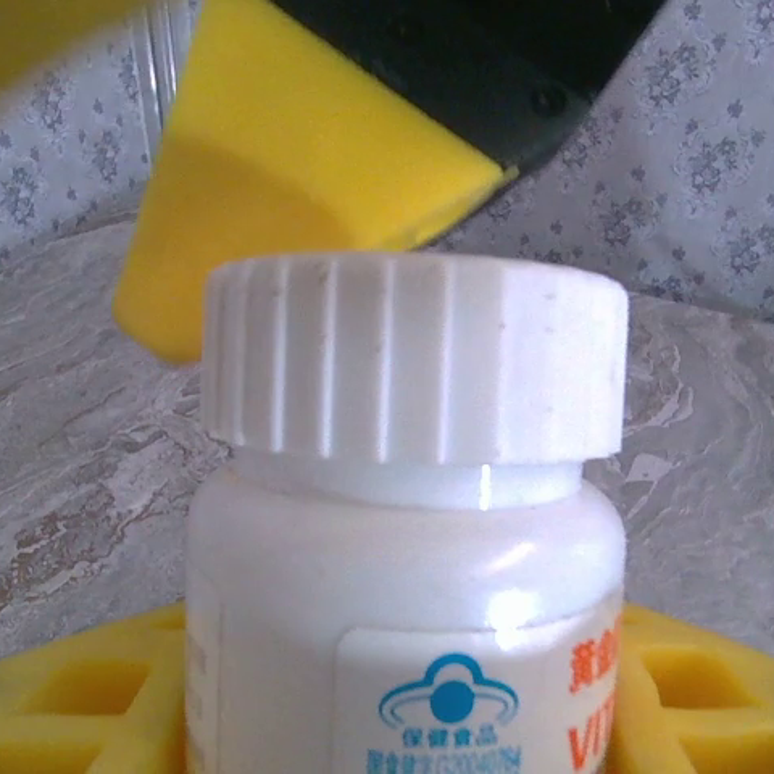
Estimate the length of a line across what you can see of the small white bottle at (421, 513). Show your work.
True span ≈ 3.7 cm
Edges: (193, 512), (617, 515)
Span in pixels = √((617 − 193)² + (515 − 512)²) = 424 px
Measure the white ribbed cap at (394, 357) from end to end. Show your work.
True span ≈ 3.7 cm
Edges: (204, 353), (625, 363)
Span in pixels = √((625 − 204)² + (363 − 353)²) = 421 px
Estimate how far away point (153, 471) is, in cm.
34.6
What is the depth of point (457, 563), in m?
0.046
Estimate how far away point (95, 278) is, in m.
0.502
